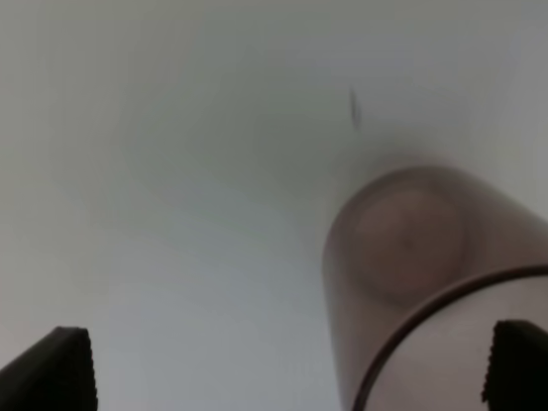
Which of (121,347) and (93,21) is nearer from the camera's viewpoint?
(93,21)

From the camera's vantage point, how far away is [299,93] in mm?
194

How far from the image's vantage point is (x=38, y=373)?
0.323 feet

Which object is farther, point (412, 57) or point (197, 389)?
point (197, 389)

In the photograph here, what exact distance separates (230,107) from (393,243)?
7.3 centimetres

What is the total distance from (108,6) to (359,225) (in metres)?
0.108

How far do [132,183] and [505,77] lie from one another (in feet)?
0.416

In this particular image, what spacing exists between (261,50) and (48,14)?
0.066 meters

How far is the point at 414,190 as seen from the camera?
0.204 meters

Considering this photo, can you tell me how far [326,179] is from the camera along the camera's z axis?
8.00 inches

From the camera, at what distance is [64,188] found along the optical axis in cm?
20.3

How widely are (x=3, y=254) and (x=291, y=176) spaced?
0.338 feet

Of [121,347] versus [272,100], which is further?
[121,347]

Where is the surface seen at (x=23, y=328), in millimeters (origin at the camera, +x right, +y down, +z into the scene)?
(-90, 44, 217)

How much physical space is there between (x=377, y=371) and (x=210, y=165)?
10.7cm

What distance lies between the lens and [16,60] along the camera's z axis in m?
0.190

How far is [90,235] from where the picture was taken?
208 mm

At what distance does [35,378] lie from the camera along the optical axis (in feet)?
0.318

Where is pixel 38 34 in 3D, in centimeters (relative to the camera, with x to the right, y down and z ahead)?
(-7.3, -5.3, 18.8)

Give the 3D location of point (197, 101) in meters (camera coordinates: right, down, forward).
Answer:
(-0.025, -0.034, 0.195)

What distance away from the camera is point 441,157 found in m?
0.202
